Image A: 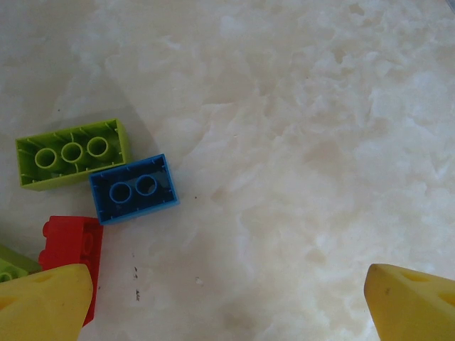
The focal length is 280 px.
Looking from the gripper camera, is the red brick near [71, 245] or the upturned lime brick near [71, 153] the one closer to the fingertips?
red brick
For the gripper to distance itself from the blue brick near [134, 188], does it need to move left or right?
right
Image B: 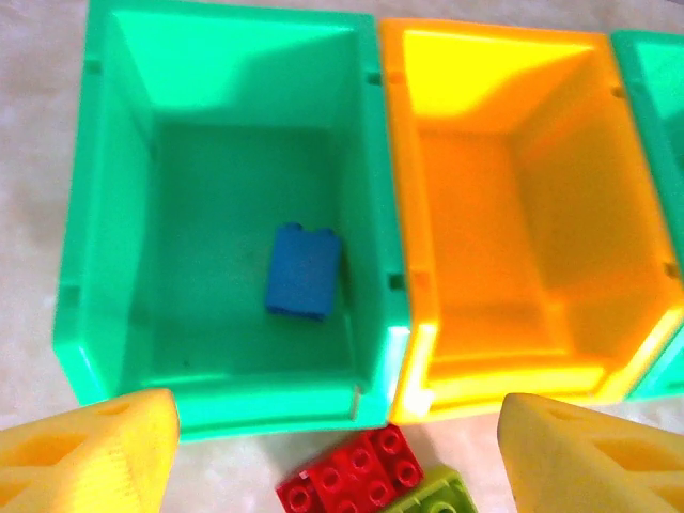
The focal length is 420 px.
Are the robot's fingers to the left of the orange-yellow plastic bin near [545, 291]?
yes
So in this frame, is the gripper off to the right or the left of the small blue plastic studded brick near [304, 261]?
right
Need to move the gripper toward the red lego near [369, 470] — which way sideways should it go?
right
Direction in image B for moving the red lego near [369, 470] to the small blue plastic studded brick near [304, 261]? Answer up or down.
up
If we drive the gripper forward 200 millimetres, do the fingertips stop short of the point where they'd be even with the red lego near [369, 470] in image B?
no
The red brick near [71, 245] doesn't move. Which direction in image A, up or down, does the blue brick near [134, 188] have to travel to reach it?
down
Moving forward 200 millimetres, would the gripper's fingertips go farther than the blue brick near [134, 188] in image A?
yes
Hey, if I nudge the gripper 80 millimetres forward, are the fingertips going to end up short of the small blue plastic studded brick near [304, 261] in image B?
yes
